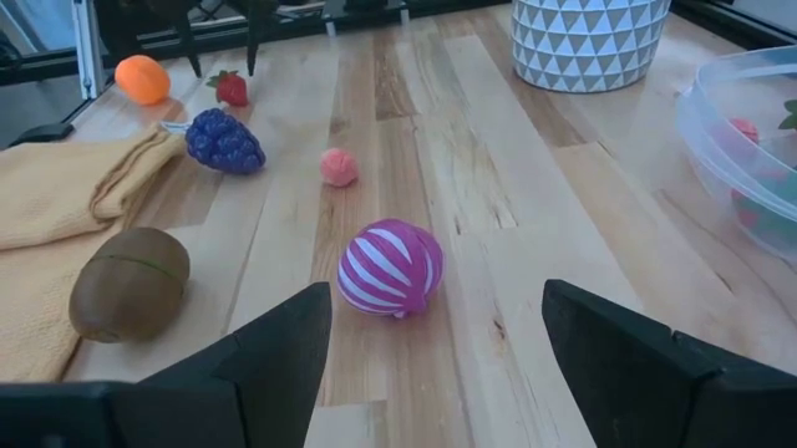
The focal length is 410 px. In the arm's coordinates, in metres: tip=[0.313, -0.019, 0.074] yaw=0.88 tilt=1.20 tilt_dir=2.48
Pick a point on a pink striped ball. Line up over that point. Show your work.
Pink striped ball: at (391, 260)
Going straight down, the gripper lands at: (445, 433)
Error right in the image ≈ -0.020 m
Error up in the image ≈ 0.060 m
Image right, in the arm's axes = (cos(yaw), sin(yaw)) = (cos(0.88), sin(0.88)) = (0.637, 0.771)
Image up, in the arm's axes = (-sin(yaw), cos(yaw)) = (-0.771, 0.637)
Move = error right · image right + error up · image up = -0.020 · (0.637, 0.771) + 0.060 · (-0.771, 0.637) = (-0.059, 0.023) m
New position = tip + move = (0.313, -0.019) + (-0.059, 0.023) = (0.254, 0.004) m
Length of the move = √((-0.059)² + 0.023²) = 0.063 m
Lined up before moving (within 0.02 m)? 0.063 ≥ 0.02, so no
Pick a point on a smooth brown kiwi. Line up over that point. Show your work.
Smooth brown kiwi: at (126, 300)
Going straight down, the gripper lands at: (445, 433)
Error right in the image ≈ -0.156 m
Error up in the image ≈ 0.058 m
Image right, in the arm's axes = (cos(yaw), sin(yaw)) = (cos(0.88), sin(0.88)) = (0.637, 0.771)
Image up, in the arm's axes = (-sin(yaw), cos(yaw)) = (-0.771, 0.637)
Move = error right · image right + error up · image up = -0.156 · (0.637, 0.771) + 0.058 · (-0.771, 0.637) = (-0.144, -0.083) m
New position = tip + move = (0.313, -0.019) + (-0.144, -0.083) = (0.169, -0.102) m
Length of the move = √((-0.144)² + (-0.083)²) = 0.166 m
Lined up before moving (within 0.02 m)? 0.166 ≥ 0.02, so no
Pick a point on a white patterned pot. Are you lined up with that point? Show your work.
White patterned pot: at (585, 41)
Going straight down, the gripper lands at: (445, 433)
Error right in the image ≈ 0.138 m
Error up in the image ≈ 0.277 m
Image right, in the arm's axes = (cos(yaw), sin(yaw)) = (cos(0.88), sin(0.88)) = (0.637, 0.771)
Image up, in the arm's axes = (-sin(yaw), cos(yaw)) = (-0.771, 0.637)
Move = error right · image right + error up · image up = 0.138 · (0.637, 0.771) + 0.277 · (-0.771, 0.637) = (-0.126, 0.283) m
New position = tip + move = (0.313, -0.019) + (-0.126, 0.283) = (0.187, 0.264) m
Length of the move = √((-0.126)² + 0.283²) = 0.310 m
Lined up (within 0.02 m)? 0.310 ≥ 0.02, so no
